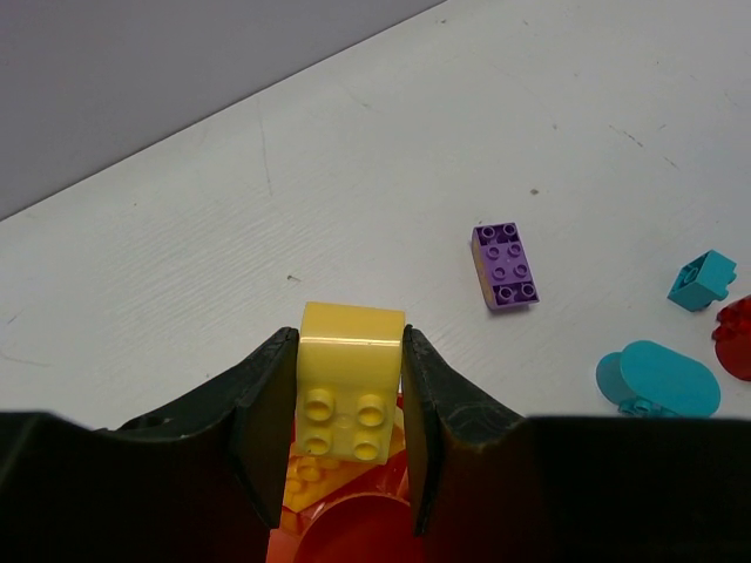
- Planning a pinch grasp on the small teal brick @ (x=702, y=282): how wide is it?
A: 2.1 cm
B: 7.1 cm
C: 3.9 cm
D: 13.0 cm
- C
- Which is farther from the spot the photo was taken from, the yellow brick @ (x=350, y=345) or the small teal brick @ (x=702, y=282)?
A: the small teal brick
B: the yellow brick
- A
- How wide should I open the fingers to get around the purple brick @ (x=501, y=264)?
A: 3.5 cm
B: 2.0 cm
- A
- How much does the purple brick @ (x=501, y=264) measure along its longest side?
A: 12.4 cm
B: 6.0 cm
C: 1.4 cm
D: 2.9 cm
- B
- Please compute the straight-line distance between the yellow brick @ (x=350, y=345) and the small teal brick @ (x=702, y=282).
A: 48.5 cm
B: 29.4 cm
C: 80.1 cm
- B
